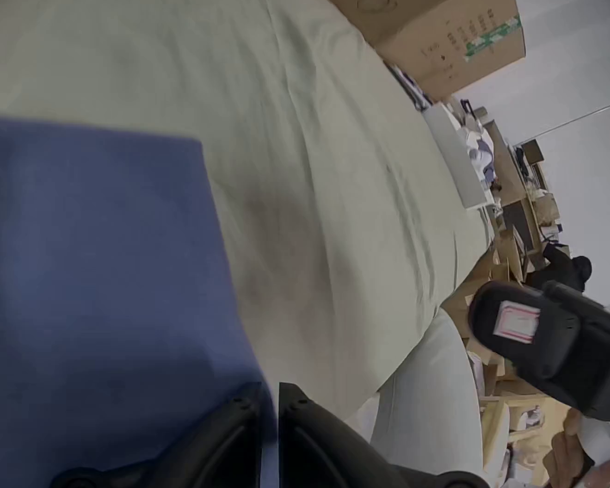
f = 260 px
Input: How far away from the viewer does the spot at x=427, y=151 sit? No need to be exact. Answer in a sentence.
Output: The camera sees the spot at x=427, y=151 at a depth of 47 centimetres.
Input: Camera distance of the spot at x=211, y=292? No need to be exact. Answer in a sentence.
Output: The estimated depth of the spot at x=211, y=292 from the camera is 12 centimetres.
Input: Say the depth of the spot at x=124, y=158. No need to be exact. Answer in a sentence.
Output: The spot at x=124, y=158 appears at a camera distance of 10 centimetres.
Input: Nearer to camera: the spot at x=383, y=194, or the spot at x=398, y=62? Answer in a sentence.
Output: Looking at the spot at x=383, y=194 and the spot at x=398, y=62, the camera sits closer to the spot at x=383, y=194.
